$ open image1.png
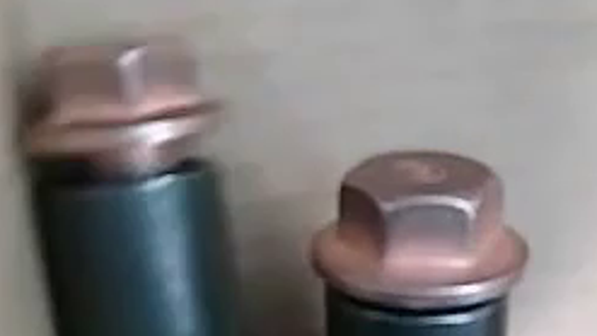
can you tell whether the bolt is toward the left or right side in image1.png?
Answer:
Left.
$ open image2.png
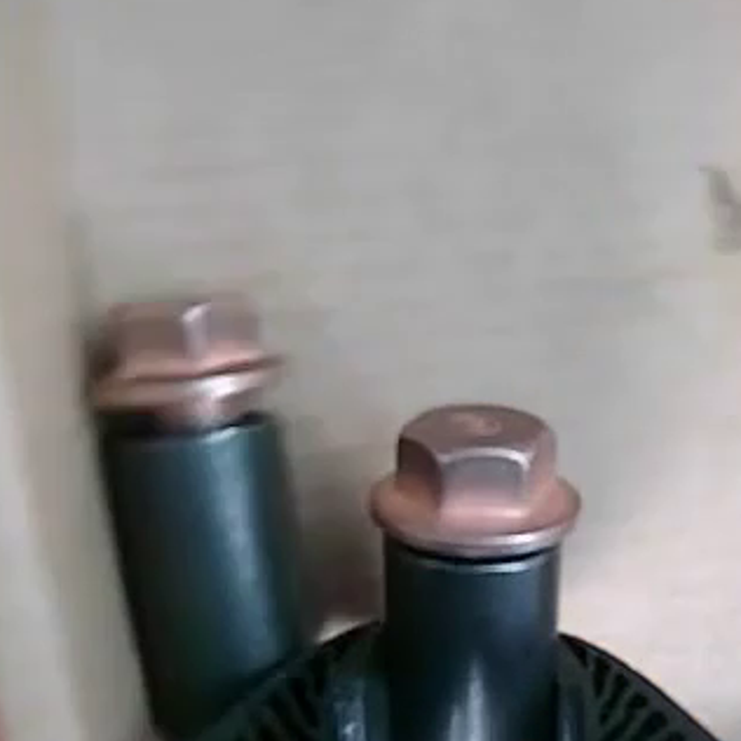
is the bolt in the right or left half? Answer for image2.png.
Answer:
Left.
